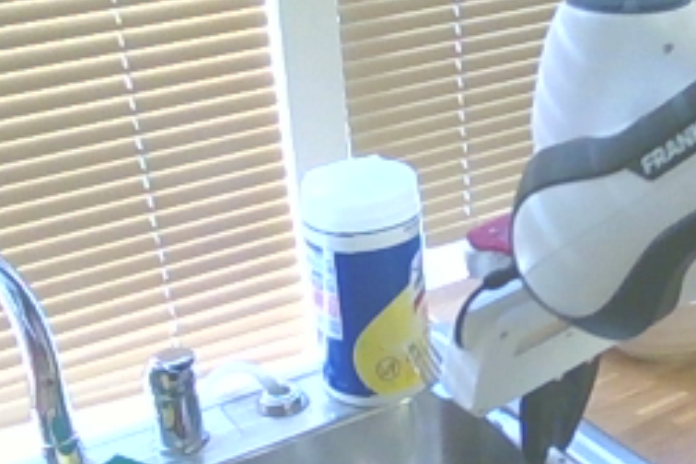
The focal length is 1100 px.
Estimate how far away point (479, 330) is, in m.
0.649
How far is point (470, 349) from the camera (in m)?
0.656
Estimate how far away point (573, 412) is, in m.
0.764
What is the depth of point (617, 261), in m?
0.498
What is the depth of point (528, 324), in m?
0.661
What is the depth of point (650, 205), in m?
0.483
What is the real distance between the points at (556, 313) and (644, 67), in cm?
17.1
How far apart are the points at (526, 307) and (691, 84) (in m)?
0.167
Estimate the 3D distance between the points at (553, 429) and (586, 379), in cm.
4.1
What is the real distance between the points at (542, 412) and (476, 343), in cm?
13.1
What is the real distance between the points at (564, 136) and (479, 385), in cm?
15.9
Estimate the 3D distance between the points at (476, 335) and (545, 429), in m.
0.148
